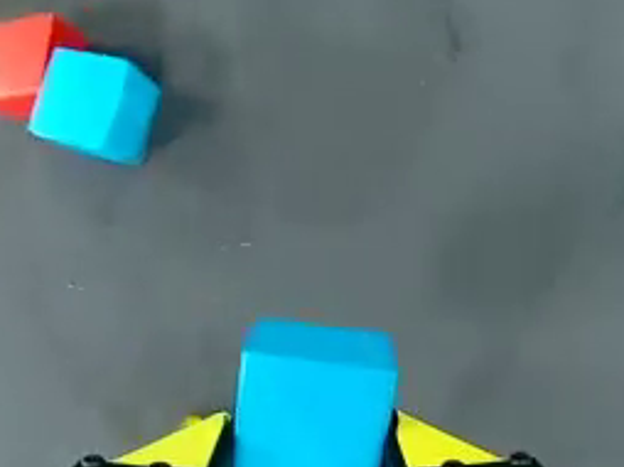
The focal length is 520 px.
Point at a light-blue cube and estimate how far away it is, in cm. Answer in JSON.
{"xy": [318, 384], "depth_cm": 9.4}
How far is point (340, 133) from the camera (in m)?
0.173
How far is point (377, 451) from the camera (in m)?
0.094
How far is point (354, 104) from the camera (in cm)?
17.4
